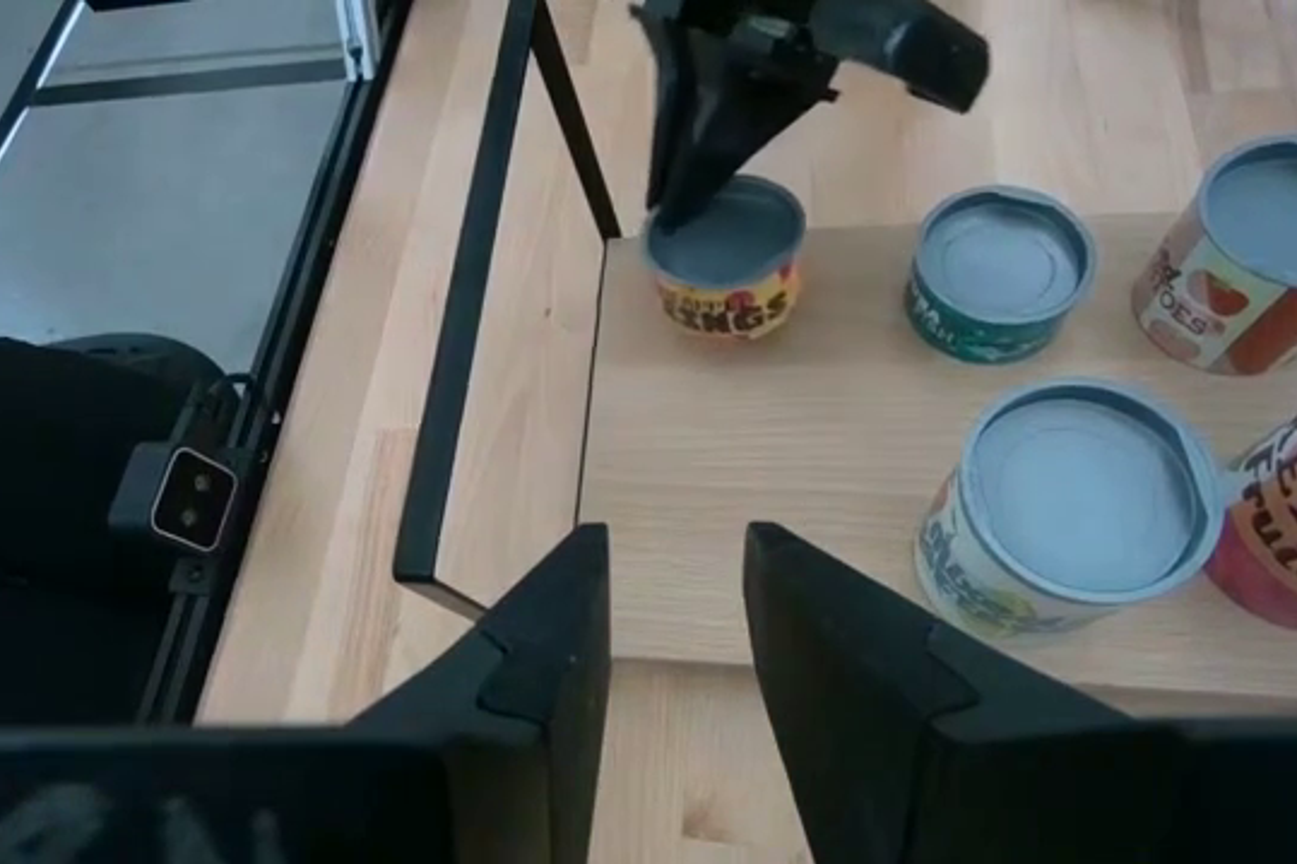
Measure the straight-line distance from the teal tin located at x=999, y=270 to the long narrow light wood shelf located at x=807, y=509. Report lengths in centimeters. Tell me briefly. I get 12.1 cm.
How far should the jaws open to grab the teal tin located at x=999, y=270 (centimeters)? Tell me briefly. Approximately 6.3 cm.
